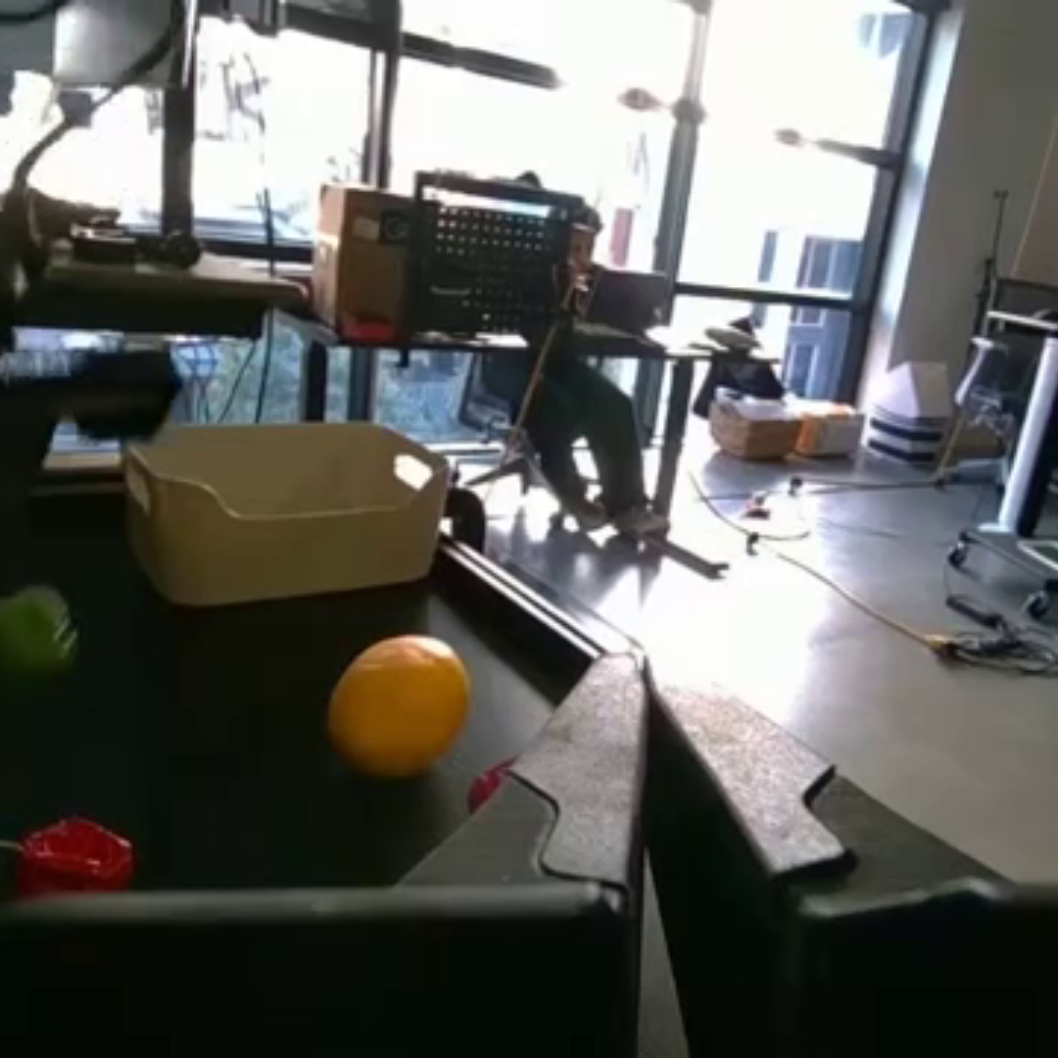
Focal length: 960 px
I'd like to know the width of the round yellow-orange fruit near (401, 700).
It's about 2.3in across.

Need depth of the round yellow-orange fruit near (401, 700) from the camera.
15.7in, roughly.

